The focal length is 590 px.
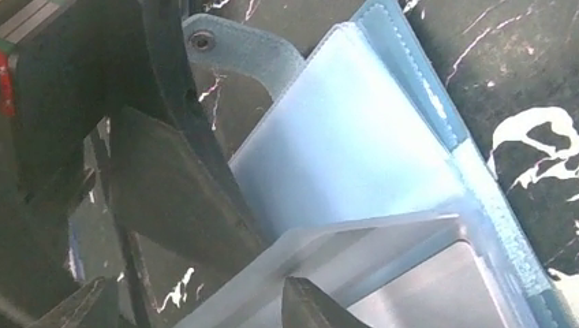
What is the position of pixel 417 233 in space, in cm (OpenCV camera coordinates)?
(3.2, 1.8, 15.8)

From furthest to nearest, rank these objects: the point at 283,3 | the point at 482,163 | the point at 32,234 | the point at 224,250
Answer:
the point at 283,3 > the point at 224,250 > the point at 482,163 > the point at 32,234

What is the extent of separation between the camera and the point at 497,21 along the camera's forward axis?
16.7 centimetres

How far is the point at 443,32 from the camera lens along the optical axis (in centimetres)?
18.0

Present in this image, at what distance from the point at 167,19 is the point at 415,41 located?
0.238 ft

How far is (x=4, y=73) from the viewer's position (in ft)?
0.44

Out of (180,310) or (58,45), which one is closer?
(58,45)

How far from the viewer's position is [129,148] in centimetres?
19.3

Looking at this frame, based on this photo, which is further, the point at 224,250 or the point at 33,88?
the point at 224,250

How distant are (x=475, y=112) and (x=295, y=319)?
0.264 feet

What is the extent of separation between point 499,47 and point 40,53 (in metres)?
0.12

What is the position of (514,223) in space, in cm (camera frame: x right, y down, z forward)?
(5.5, 1.5, 15.5)

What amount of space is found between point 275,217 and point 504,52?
9.1cm

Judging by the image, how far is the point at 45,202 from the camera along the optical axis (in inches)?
7.00

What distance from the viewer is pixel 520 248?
6.00 inches

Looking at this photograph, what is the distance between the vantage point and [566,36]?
153mm

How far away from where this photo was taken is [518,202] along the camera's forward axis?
0.517 feet

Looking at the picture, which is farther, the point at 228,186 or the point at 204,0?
the point at 204,0

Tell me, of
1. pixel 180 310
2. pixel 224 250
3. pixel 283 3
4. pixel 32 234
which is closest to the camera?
pixel 32 234

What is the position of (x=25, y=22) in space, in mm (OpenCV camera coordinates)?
(-65, -35, 140)

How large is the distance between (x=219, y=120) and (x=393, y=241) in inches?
5.31

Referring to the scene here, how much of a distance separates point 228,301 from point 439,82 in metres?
0.09

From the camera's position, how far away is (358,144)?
0.19 metres
